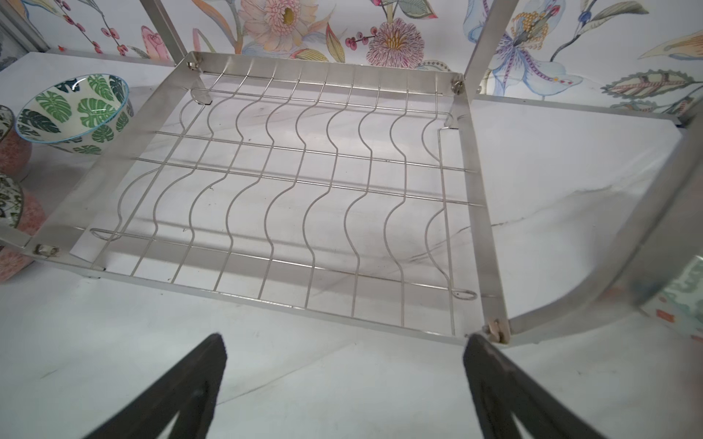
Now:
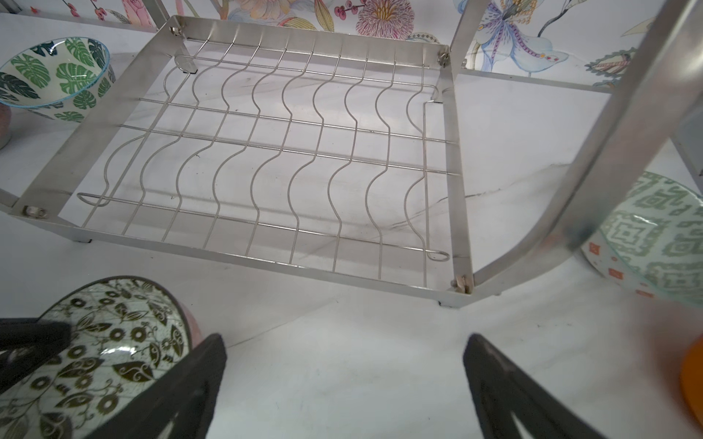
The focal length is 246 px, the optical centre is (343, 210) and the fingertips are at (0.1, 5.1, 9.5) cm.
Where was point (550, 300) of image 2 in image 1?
[590, 344]
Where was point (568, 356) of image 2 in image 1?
[616, 410]
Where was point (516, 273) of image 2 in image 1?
[565, 325]
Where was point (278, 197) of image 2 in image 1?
[292, 229]
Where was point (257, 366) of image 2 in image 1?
[269, 418]
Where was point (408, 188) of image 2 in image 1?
[429, 220]
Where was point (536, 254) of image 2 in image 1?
[592, 308]
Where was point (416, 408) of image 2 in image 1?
out of view
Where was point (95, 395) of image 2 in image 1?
out of view
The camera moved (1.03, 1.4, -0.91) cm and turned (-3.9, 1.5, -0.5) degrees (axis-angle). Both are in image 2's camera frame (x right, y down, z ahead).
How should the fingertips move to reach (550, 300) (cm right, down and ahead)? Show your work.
Same point in image 1: (590, 344)
Lens distortion: small, but non-square pixels can throw off triangulation
Depth ≈ 24.0 cm
Right of the camera ≈ 20.3 cm
Down from the camera ≈ 8.3 cm
From the fingertips = (right, down, depth) - fingertips = (20.3, 8.3, 24.0) - (0.1, 5.1, 9.5) = (20.2, 3.2, 14.5) cm
Between the fingers? no
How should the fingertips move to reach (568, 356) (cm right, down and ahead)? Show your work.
Same point in image 1: (616, 410)
Lens distortion: small, but non-square pixels can throw off triangulation
Depth ≈ 21.9 cm
Right of the camera ≈ 20.1 cm
Down from the camera ≈ 12.2 cm
From the fingertips = (right, down, depth) - fingertips = (20.1, 12.2, 21.9) - (0.1, 5.1, 9.5) = (20.0, 7.1, 12.4) cm
Between the fingers? no
